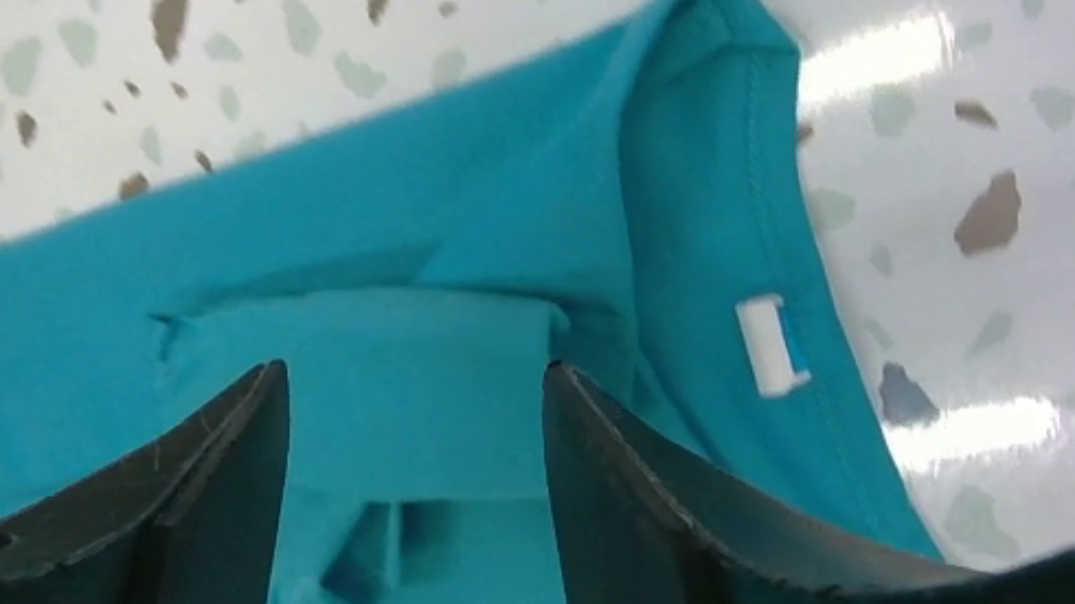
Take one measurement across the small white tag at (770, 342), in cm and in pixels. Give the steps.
Physical size: about 2.6 cm
Opposite edges: (756, 297), (787, 391)
Size in pixels = sqrt((787 - 756)^2 + (391 - 297)^2) = 99 px
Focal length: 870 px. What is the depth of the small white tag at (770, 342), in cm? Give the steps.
Distance from the camera = focal length * physical size / size in pixels = 870 * 2.6 / 99 = 22.8 cm
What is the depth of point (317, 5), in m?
0.28
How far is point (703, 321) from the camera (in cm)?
24.7
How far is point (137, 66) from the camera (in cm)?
30.2
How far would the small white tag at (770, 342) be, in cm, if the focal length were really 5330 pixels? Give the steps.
Distance from the camera = focal length * physical size / size in pixels = 5330 * 2.6 / 99 = 140.0 cm
